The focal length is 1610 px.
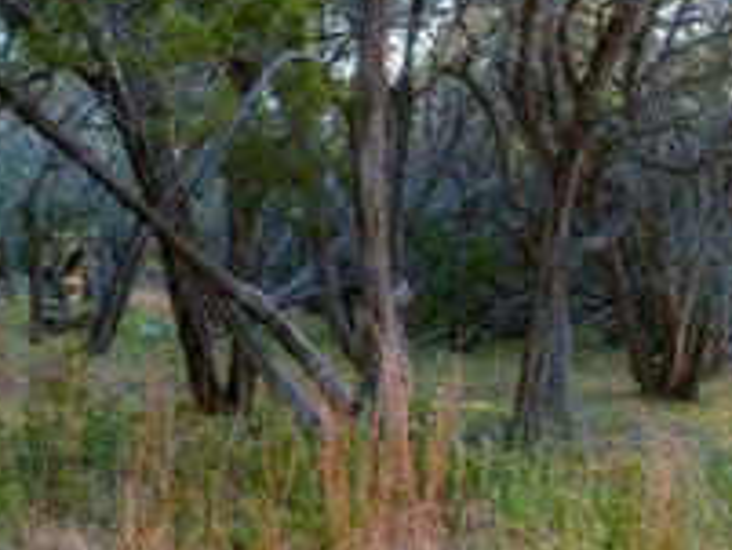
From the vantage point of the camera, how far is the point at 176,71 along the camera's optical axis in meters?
7.71

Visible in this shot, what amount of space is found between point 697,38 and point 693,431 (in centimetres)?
325

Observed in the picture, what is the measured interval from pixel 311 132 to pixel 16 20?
8.81 feet

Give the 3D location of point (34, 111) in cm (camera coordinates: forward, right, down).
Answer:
(763, -159, -79)

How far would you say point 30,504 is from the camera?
6.85m

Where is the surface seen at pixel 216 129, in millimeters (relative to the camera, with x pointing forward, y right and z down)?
(7771, -722, -704)

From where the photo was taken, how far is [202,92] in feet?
27.0

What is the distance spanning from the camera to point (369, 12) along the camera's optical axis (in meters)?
8.65

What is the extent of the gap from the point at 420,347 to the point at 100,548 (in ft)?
51.0

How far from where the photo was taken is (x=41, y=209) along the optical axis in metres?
20.2

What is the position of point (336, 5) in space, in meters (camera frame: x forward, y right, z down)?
(10.94, -0.20, -1.82)

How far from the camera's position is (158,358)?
17136mm

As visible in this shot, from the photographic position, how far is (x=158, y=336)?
2165 centimetres

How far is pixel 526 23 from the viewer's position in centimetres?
1001

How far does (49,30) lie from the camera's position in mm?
6993

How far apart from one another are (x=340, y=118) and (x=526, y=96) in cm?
132

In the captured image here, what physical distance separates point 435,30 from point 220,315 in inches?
220
